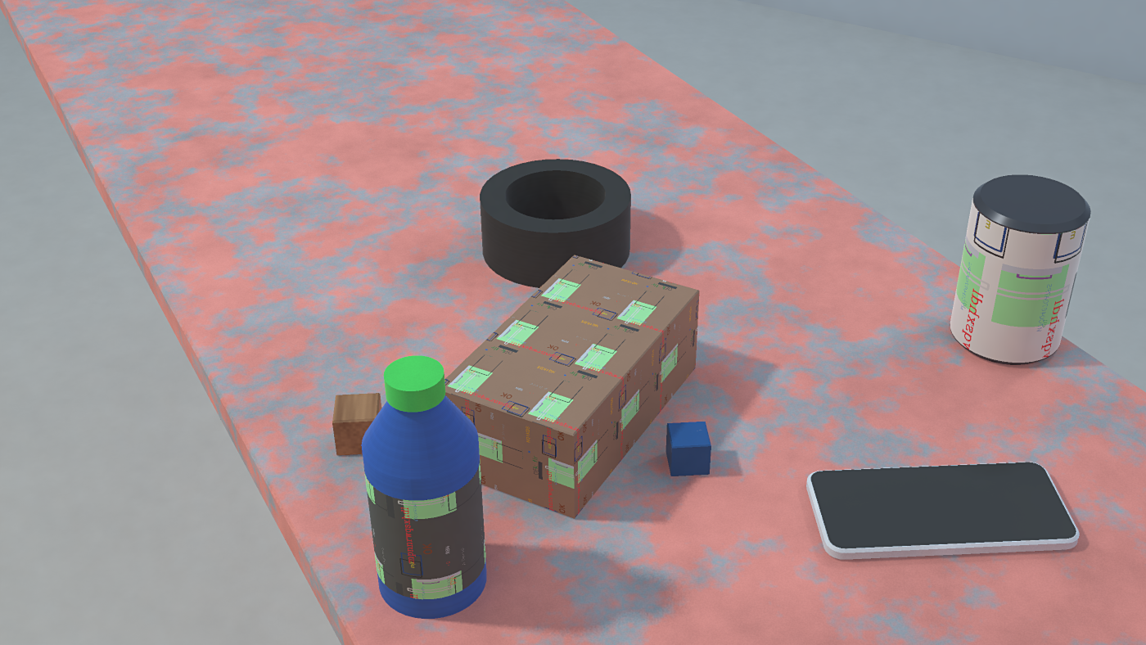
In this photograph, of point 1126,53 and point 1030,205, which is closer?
point 1030,205

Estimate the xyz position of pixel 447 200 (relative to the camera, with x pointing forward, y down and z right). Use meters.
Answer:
(1.113, -0.099, -0.103)

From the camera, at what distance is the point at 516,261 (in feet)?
3.274

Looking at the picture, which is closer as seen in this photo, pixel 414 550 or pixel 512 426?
pixel 414 550

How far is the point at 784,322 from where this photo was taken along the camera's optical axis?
0.964 m

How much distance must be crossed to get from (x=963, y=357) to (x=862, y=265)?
0.128 meters

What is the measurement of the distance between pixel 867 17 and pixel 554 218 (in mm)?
2347

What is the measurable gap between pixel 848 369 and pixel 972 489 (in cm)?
14.1

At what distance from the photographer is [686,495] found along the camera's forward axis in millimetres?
814

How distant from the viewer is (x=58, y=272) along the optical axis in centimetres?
235.7

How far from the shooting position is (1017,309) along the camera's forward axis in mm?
891

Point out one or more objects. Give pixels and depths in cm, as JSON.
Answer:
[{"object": "bottle", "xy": [425, 494], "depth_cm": 68.4}]

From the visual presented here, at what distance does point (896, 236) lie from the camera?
3.477ft

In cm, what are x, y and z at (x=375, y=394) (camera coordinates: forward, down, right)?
(85.2, 4.5, -12.4)

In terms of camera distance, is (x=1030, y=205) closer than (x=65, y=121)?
Yes

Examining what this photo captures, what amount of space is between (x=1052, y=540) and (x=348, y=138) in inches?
27.72

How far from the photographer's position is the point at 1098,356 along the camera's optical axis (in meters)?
2.129

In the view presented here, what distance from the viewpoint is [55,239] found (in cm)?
245.0
